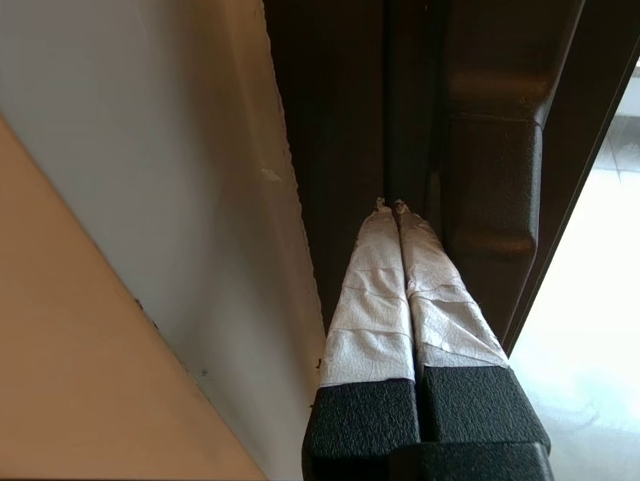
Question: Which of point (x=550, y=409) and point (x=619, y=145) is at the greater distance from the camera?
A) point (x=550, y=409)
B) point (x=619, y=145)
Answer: B

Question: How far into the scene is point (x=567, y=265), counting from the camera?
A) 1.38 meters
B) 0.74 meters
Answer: A

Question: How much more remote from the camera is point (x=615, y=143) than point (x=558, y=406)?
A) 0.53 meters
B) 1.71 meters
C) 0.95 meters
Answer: A

